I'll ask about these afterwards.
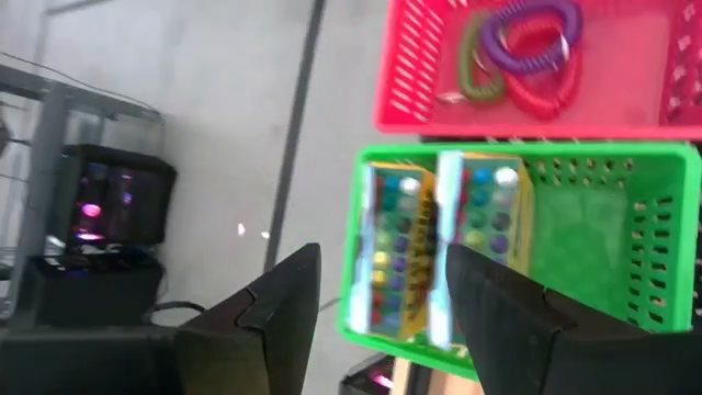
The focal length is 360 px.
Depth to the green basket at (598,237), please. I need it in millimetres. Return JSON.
{"estimate_mm": 190}
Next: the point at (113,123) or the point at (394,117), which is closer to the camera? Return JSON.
{"estimate": "point at (394,117)"}
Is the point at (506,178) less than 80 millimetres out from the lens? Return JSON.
{"estimate": false}
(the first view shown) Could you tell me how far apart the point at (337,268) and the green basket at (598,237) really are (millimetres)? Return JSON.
{"estimate_mm": 1278}
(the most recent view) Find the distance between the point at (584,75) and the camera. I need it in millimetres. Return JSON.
{"estimate_mm": 203}
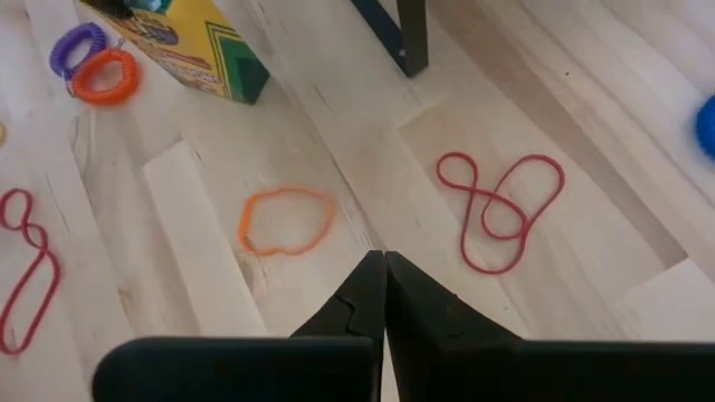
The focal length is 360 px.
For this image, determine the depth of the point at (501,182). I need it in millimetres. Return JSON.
{"estimate_mm": 218}
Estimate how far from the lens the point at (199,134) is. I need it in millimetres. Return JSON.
{"estimate_mm": 272}
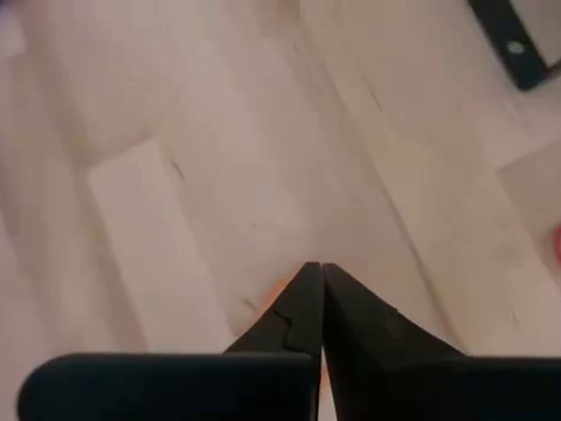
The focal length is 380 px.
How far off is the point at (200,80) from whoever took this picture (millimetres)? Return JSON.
{"estimate_mm": 189}
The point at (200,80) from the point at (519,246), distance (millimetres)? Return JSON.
{"estimate_mm": 167}
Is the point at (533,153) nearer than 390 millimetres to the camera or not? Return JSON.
{"estimate": true}
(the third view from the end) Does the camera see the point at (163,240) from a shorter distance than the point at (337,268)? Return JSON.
{"estimate": false}
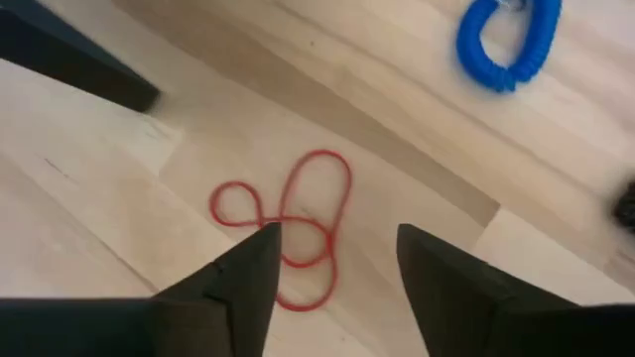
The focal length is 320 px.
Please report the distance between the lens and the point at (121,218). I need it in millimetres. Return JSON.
{"estimate_mm": 176}
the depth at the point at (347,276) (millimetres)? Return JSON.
{"estimate_mm": 156}
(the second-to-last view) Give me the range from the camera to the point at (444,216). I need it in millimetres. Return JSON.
{"estimate_mm": 165}
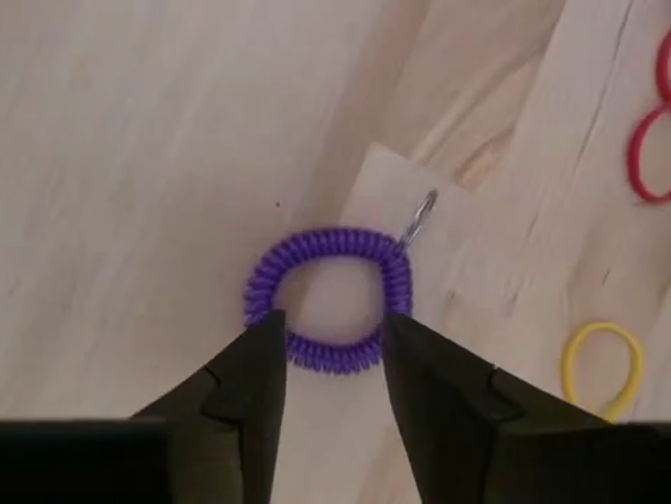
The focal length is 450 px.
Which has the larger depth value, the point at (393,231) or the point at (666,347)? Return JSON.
{"estimate": "point at (666,347)"}
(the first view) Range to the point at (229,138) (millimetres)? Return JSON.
{"estimate_mm": 1863}
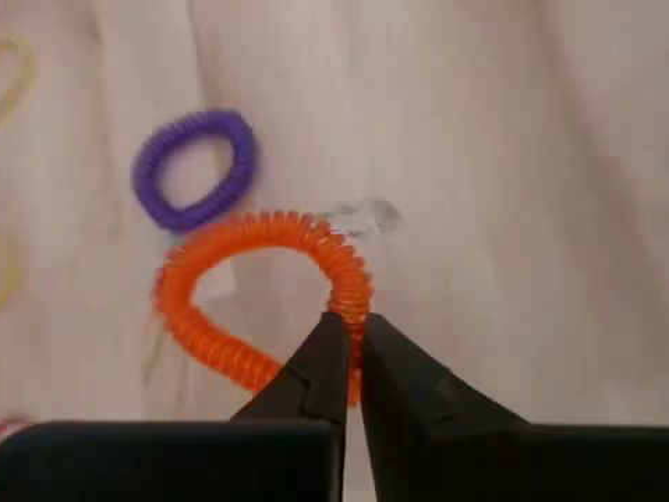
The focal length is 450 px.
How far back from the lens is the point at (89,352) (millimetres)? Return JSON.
{"estimate_mm": 179}
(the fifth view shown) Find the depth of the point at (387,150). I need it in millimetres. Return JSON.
{"estimate_mm": 148}
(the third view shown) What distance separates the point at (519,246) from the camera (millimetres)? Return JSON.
{"estimate_mm": 159}
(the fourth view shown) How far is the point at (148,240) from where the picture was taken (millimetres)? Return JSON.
{"estimate_mm": 173}
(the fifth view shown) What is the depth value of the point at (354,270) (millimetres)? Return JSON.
{"estimate_mm": 146}
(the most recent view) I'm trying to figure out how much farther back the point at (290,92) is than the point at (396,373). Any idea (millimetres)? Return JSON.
{"estimate_mm": 109}
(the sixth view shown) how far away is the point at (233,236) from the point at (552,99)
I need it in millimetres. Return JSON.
{"estimate_mm": 122}
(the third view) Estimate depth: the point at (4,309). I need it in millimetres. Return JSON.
{"estimate_mm": 196}
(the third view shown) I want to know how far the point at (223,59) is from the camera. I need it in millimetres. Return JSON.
{"estimate_mm": 188}
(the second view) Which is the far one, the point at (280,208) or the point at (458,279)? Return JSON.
{"estimate": "point at (280,208)"}
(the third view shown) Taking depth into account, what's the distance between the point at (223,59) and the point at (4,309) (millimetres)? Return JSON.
{"estimate_mm": 170}
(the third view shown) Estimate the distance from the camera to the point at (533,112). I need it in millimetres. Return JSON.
{"estimate_mm": 163}
